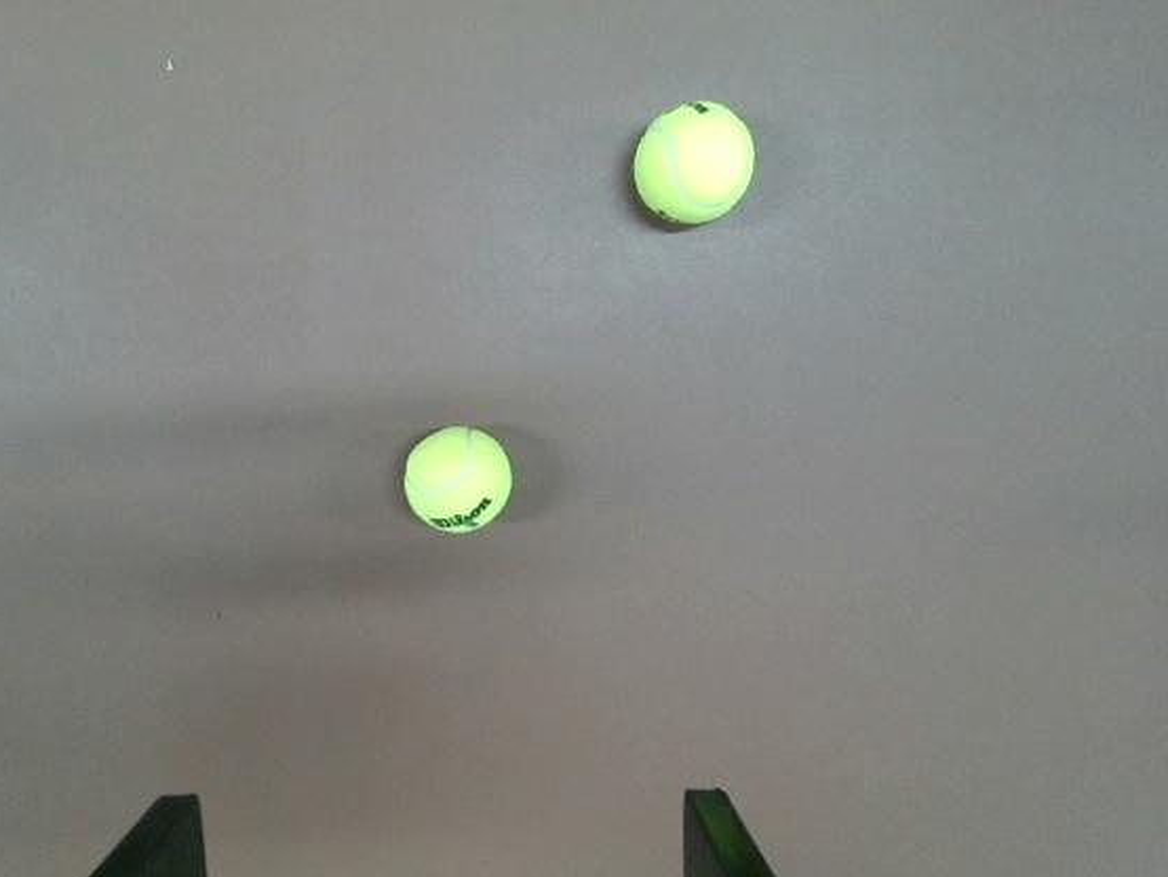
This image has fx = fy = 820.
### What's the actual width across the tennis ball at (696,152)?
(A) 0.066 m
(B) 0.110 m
(A)

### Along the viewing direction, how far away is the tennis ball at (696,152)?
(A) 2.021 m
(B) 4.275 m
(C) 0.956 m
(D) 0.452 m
(D)

